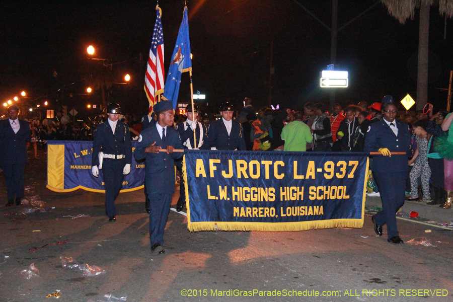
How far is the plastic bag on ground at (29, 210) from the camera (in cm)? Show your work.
Edges: (21, 211), (35, 209)
Actual size ≈ 29.0 cm
Size in pixels = √((35 − 21)² + (211 − 209)²) = 14 px
Focal length ≈ 420 px
Depth = focal length × actual size / size in pixels = 420 × 29.0 / 14 = 870.0 cm
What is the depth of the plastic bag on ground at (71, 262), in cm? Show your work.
Edges: (60, 260), (81, 263)
Actual size ≈ 25.8 cm
Size in pixels = √((81 − 60)² + (263 − 260)²) = 21 px
Depth = focal length × actual size / size in pixels = 420 × 25.8 / 21 = 516.0 cm
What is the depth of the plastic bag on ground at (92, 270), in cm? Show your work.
Edges: (78, 268), (105, 271)
Actual size ≈ 32.2 cm
Size in pixels = √((105 − 78)² + (271 − 268)²) = 27 px
Depth = focal length × actual size / size in pixels = 420 × 32.2 / 27 = 500.9 cm
